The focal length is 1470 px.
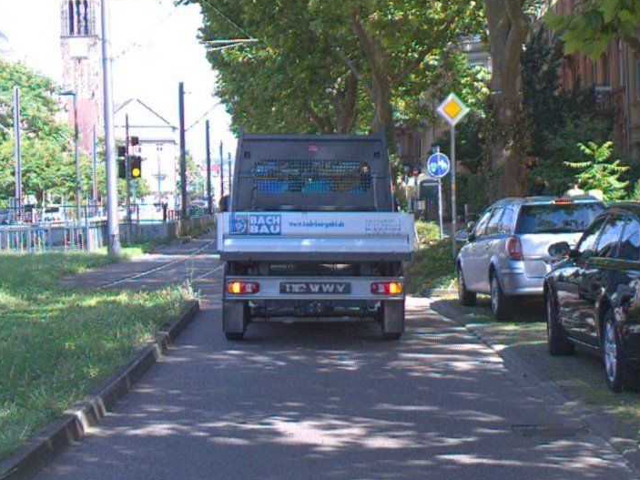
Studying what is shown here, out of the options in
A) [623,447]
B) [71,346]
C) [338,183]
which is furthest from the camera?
[338,183]

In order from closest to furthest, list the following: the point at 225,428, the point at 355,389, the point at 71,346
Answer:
the point at 225,428 → the point at 355,389 → the point at 71,346

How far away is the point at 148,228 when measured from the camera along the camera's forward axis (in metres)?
56.5

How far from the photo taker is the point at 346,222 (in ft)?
49.5

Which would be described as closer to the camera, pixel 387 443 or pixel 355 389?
pixel 387 443

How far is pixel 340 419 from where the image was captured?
10838 mm

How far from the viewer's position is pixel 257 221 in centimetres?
1508

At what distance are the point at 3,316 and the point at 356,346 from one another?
5799 mm

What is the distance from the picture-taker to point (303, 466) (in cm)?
875

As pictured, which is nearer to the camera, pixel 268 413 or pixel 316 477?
pixel 316 477

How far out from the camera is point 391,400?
11.9 metres

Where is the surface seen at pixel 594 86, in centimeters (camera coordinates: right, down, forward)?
(1260, -672, 6742)

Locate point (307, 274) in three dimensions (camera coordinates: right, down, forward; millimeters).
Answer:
(-152, 398, 17615)

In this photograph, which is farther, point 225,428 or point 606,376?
point 606,376

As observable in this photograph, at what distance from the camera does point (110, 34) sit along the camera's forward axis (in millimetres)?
40468

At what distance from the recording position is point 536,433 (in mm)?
10269

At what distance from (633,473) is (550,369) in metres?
5.04

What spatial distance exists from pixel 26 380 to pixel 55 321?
5887mm

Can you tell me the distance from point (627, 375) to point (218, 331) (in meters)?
7.45

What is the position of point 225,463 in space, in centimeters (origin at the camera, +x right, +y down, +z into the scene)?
(-58, 130, 904)

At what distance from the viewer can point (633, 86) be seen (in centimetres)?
6353

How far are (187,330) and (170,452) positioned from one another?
334 inches

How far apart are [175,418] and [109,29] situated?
30.7 metres
